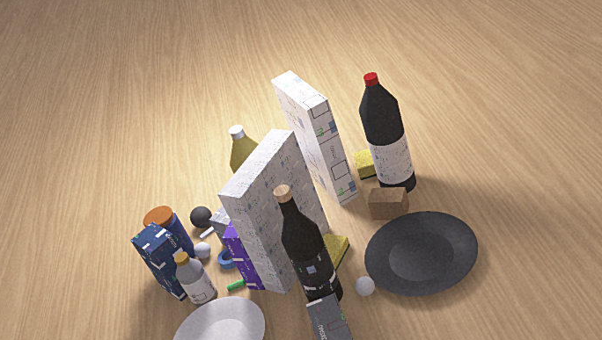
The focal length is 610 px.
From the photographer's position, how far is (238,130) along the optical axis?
50.15 inches

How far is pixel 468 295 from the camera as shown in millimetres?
1162

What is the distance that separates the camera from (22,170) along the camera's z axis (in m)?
2.10

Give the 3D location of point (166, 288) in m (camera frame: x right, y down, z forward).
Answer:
(-0.309, 0.274, 1.402)

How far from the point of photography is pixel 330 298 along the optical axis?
1.15m

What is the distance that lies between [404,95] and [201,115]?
68.3cm

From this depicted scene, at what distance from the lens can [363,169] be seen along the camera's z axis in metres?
1.50

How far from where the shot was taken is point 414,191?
4.695 ft

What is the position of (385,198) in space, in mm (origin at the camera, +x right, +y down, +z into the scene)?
(191, 65, 1356)

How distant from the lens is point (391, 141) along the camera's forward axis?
4.391 ft

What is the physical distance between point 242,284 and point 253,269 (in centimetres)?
8.1

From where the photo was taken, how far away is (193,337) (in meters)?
1.28

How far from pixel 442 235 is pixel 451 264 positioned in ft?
0.28

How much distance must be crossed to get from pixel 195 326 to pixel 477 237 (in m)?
0.63

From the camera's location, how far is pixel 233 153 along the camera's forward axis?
1.30 m

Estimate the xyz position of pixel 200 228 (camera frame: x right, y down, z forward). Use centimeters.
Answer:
(-25.9, 15.2, 156.3)

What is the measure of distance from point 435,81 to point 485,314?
2.754 ft

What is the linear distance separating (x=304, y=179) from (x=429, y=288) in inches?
13.66
